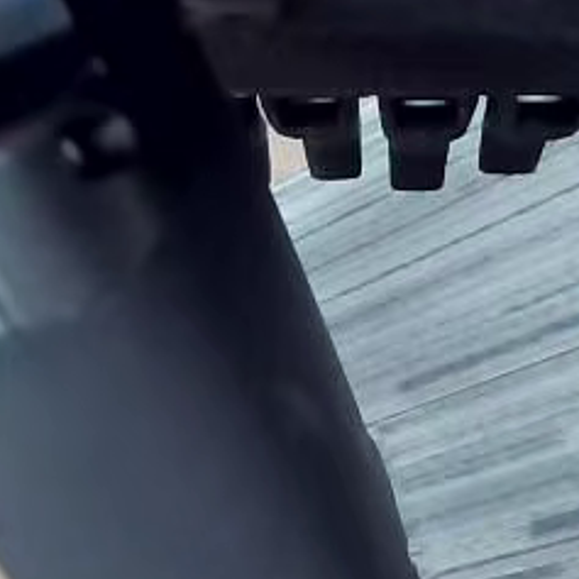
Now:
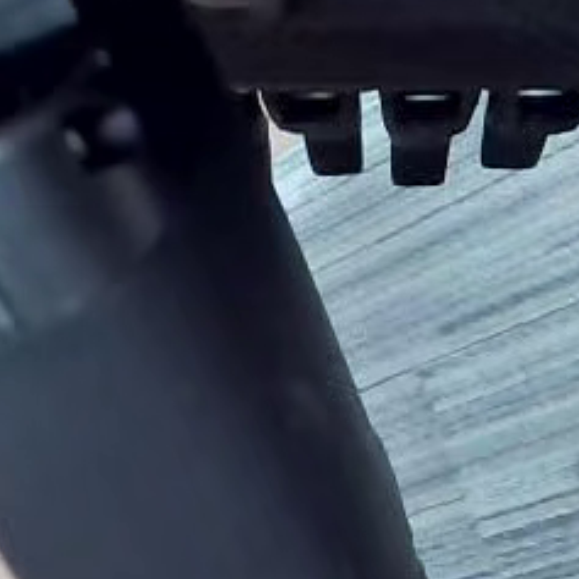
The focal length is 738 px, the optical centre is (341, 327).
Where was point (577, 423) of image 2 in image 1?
[532, 484]
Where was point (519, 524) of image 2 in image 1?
out of view
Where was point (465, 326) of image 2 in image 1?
[423, 383]
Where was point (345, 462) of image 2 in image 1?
on the gripper
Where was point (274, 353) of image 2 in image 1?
on the gripper
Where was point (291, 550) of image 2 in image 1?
on the gripper
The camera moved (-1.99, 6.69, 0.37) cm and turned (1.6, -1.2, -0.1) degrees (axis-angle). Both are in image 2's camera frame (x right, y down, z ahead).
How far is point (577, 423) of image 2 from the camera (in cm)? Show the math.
In image 1: (532, 484)
Lens distortion: small
With the camera's turn undone = (532, 484) rotated by (-1.6, 1.2, 0.1) degrees = (550, 507)
Shift in y = 507 − 423 = 84 px
Pixels from centre = 507 − 327 = 180 px
Depth = (focal length × move down − pixels from centre × move ahead) ÷ shift = (738 × 6.69 − 180 × 0.37) ÷ 84 = (4937.22 − 66.6) ÷ 84 = 4870.62 ÷ 84 = 58.0 cm
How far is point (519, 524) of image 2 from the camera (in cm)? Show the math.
In image 1: out of view, so can't triangulate
Depth ≈ 59.9 cm
